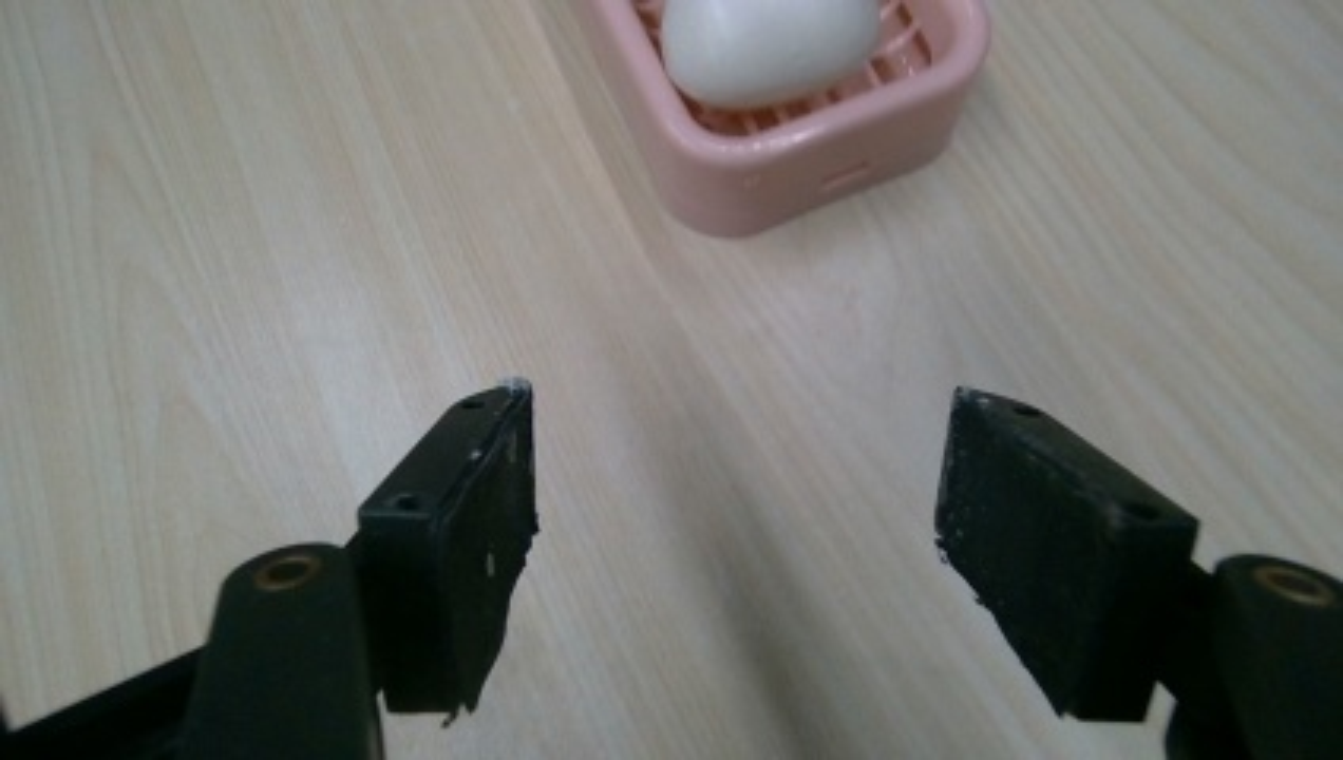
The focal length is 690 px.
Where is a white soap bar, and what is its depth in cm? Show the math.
Pixel: (752, 52)
Endpoints: (663, 53), (872, 53)
Size in the image = 872 - 663 = 209 px
Physical size ~ 4.8 cm
Distance from the camera = focal length * physical size / size in the image = 690 * 4.8 / 209 = 15.8 cm
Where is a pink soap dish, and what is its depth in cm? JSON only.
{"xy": [749, 166], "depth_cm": 15.8}
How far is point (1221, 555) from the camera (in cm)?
16.0
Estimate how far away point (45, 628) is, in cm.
16.9
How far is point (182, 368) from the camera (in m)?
0.185
